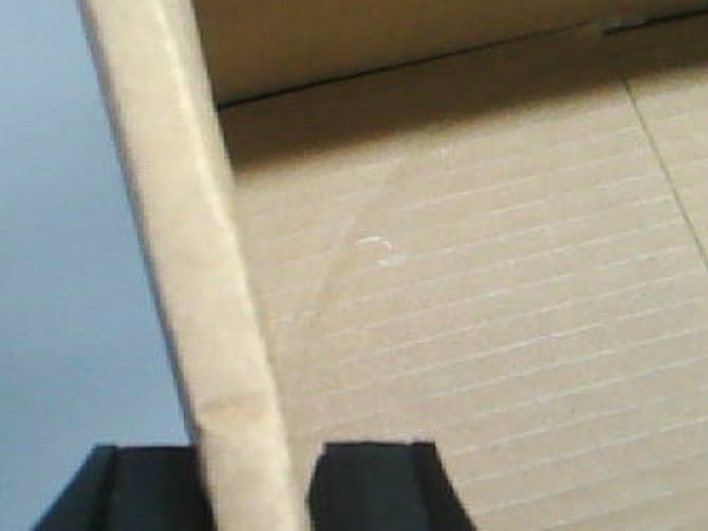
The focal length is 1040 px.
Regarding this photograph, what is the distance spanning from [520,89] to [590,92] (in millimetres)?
23

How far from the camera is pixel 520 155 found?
0.337 m

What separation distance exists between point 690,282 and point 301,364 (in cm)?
12.1

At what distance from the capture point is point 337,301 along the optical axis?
1.039 ft

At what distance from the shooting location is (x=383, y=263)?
32.3cm

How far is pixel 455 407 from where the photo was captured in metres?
0.306

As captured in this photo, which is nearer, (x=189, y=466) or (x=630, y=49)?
(x=189, y=466)

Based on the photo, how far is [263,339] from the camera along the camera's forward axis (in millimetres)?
106

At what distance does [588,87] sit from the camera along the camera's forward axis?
34.5 centimetres

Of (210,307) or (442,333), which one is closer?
(210,307)

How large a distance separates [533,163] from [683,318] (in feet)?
0.210

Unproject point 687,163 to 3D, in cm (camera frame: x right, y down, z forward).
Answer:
(10.5, -3.3, 34.5)

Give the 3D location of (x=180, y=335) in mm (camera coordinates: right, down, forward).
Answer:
(-17, 7, 101)

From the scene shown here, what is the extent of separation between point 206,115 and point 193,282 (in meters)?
0.019

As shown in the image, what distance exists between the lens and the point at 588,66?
34.7 centimetres

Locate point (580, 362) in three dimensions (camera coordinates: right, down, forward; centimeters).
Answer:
(6.5, 2.8, 31.6)

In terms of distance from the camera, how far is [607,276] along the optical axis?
328 millimetres

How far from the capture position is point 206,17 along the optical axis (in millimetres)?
275

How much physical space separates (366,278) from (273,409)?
8.67 inches

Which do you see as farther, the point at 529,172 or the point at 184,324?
the point at 529,172
